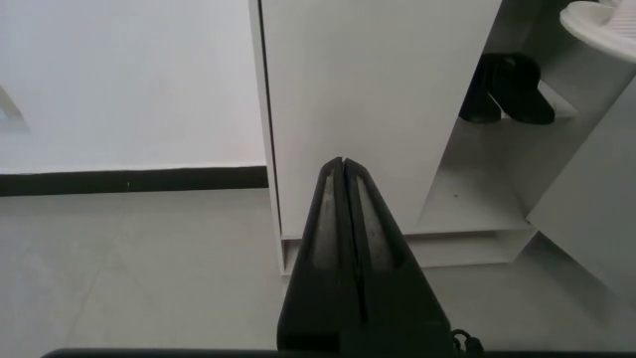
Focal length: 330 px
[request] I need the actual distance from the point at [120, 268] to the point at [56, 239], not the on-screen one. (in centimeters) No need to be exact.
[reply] 21 centimeters
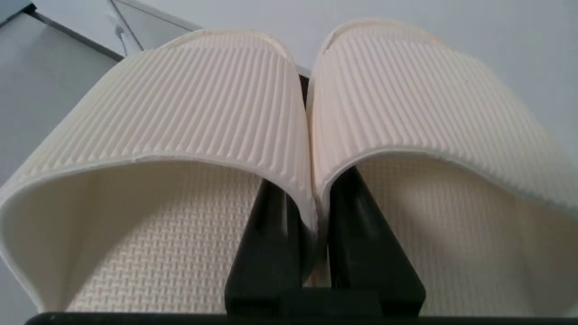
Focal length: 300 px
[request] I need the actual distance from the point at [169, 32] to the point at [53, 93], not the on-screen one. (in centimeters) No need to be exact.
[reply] 89 centimeters
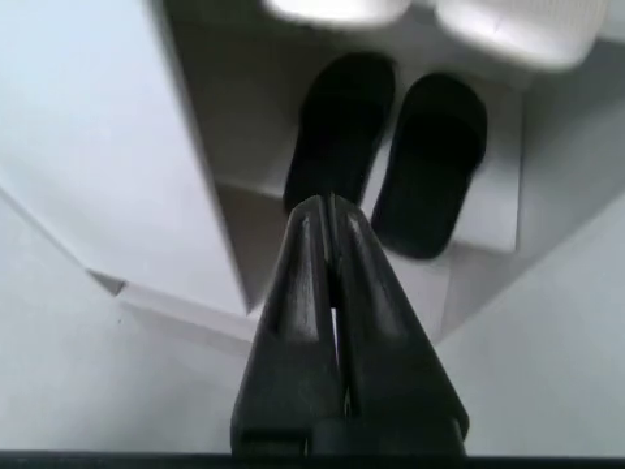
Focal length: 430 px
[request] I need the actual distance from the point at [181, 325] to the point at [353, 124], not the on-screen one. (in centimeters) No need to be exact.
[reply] 52 centimeters
